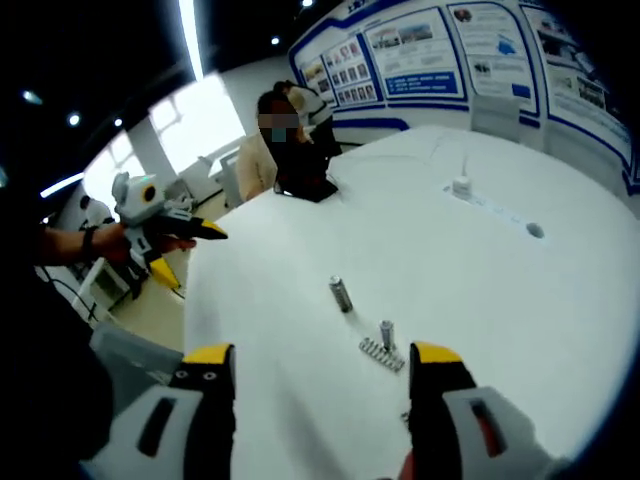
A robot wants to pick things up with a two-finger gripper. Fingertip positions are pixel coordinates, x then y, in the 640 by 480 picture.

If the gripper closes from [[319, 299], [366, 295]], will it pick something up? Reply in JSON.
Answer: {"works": true}

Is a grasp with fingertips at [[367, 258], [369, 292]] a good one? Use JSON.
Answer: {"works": false, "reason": "misses"}

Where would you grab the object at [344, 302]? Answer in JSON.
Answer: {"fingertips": [[327, 302], [356, 290]]}

